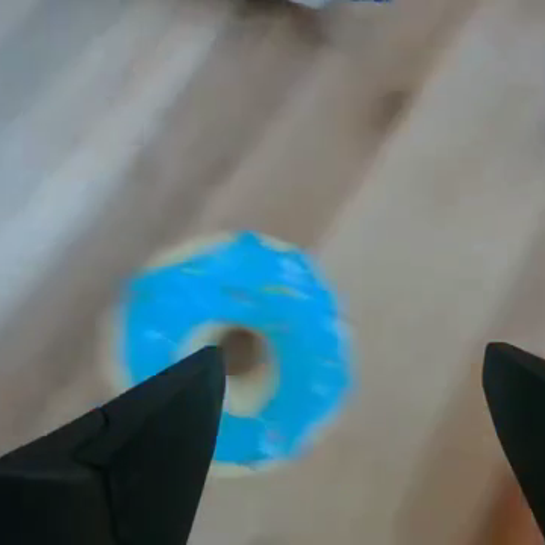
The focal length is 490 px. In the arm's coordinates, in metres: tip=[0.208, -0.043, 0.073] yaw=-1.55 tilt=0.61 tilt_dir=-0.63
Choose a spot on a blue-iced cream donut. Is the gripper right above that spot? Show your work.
Blue-iced cream donut: pixel (238, 282)
Going straight down, the gripper lands at: (269, 353)
Offset right in the picture ≈ -0.011 m
Offset up in the picture ≈ 0.024 m
Picture right, in the arm's axes = (cos(yaw), sin(yaw)) = (cos(-1.55), sin(-1.55)) = (0.021, -1.000)
Picture up, in the arm's axes = (-sin(yaw), cos(yaw)) = (1.000, 0.021)
Move = offset right × picture right + offset up × picture up = -0.011 × (0.021, -1.000) + 0.024 × (1.000, 0.021) = (0.024, 0.012) m
New position = tip + move = (0.208, -0.043) + (0.024, 0.012) = (0.232, -0.031) m
Length of the move = √(0.024² + 0.012²) = 0.027 m
Lined up (within 0.02 m)? 0.027 ≥ 0.02, so no
